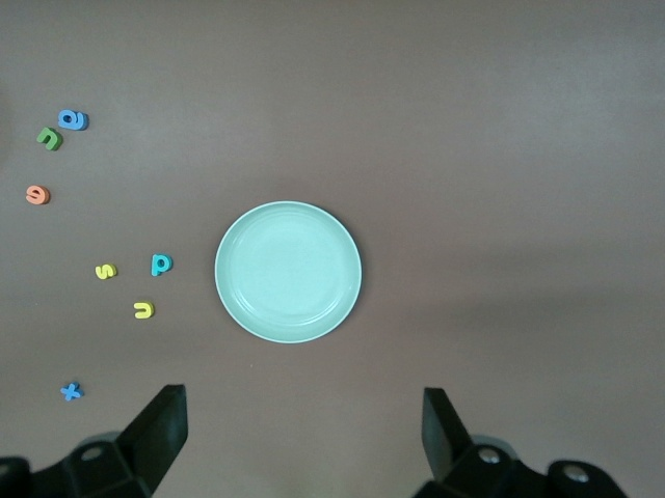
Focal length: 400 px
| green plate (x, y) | column 287, row 272 |
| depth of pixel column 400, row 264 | 566 mm |
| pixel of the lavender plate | Can't see any lavender plate |
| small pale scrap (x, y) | No small pale scrap in this image |
